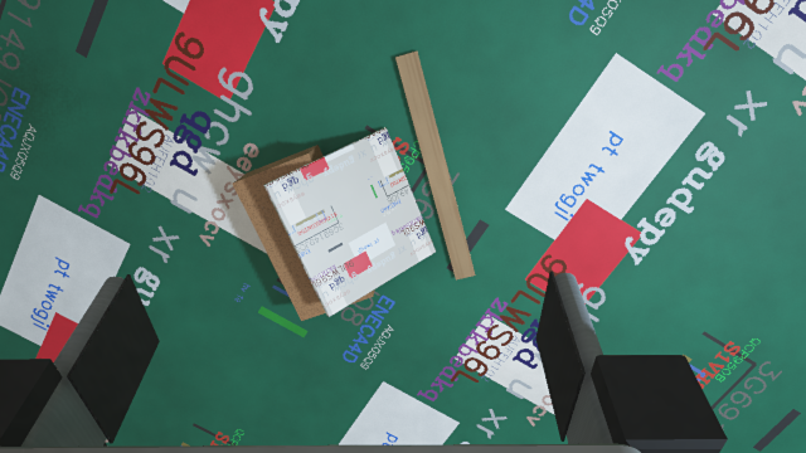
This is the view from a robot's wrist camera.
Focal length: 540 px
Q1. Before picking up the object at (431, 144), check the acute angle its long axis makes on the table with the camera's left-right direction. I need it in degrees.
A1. 74

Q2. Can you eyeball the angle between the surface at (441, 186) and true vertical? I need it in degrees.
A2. 90

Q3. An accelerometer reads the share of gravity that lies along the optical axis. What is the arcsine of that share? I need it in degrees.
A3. 71

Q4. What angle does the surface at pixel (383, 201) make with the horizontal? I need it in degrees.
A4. 34

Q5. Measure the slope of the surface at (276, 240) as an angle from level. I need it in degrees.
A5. 0

